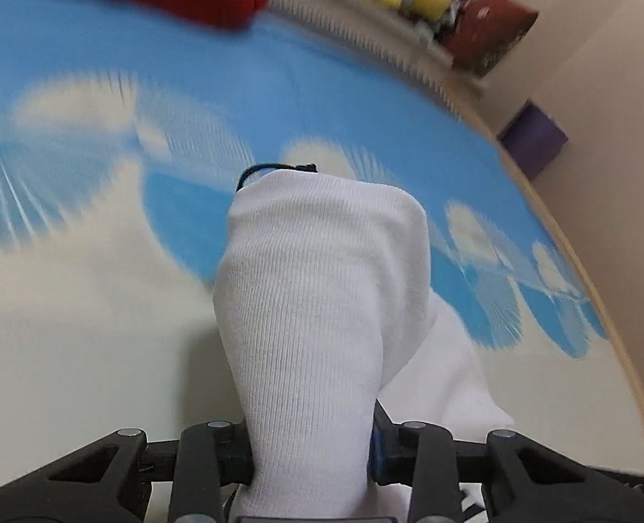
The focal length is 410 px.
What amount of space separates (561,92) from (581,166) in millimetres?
333

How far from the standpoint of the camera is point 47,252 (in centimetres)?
23.4

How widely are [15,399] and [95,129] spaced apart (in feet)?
0.87

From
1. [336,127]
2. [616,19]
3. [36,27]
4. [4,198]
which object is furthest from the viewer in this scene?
[616,19]

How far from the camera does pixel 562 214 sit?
1244 mm

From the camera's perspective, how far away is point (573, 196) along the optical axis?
1.22 m

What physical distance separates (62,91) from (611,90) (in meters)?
1.59

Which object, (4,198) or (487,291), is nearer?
(4,198)

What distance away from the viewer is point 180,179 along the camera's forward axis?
13.96 inches

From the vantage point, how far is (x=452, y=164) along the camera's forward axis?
83.6cm

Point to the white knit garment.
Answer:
[320,325]

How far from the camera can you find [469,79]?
1.35 m

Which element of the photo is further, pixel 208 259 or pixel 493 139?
pixel 493 139

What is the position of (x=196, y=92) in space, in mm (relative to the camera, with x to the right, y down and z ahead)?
(-157, -217, 471)

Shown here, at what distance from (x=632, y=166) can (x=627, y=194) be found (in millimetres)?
100

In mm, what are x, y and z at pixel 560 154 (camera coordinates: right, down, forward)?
(864, -411, 1278)

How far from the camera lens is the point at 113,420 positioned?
7.65 inches

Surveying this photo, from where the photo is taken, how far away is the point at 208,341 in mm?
266
